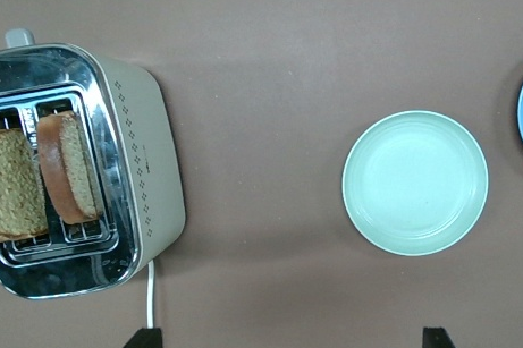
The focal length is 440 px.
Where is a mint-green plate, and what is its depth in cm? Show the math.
Location: (415, 170)
Edges: (343, 183), (487, 183)
Apparent span = 487 - 343 = 144 px
Real span ~ 19.8 cm
Depth = focal length * real span / apparent span = 440 * 19.8 / 144 = 60.5 cm
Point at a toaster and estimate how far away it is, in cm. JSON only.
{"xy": [17, 85], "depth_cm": 41.4}
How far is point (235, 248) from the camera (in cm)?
62.3
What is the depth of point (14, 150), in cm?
42.7
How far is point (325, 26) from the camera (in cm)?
59.5
